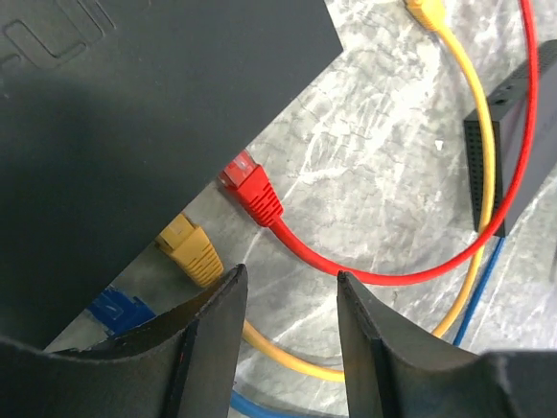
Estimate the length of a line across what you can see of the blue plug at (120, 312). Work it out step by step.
True size ≈ 1.3 cm
Opposite edges: (106, 327), (136, 297)
Size in the image = √((136 - 106)² + (327 - 297)²) = 42 px
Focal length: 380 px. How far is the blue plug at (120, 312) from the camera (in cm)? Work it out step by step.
Distance = focal length × true size / size in the image = 380 × 1.3 / 42 = 11.8 cm
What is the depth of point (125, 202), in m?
0.096
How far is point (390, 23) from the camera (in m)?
0.188
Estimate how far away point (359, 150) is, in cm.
19.2
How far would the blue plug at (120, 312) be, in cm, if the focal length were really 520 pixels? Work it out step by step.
Distance = focal length × true size / size in the image = 520 × 1.3 / 42 = 16.1 cm
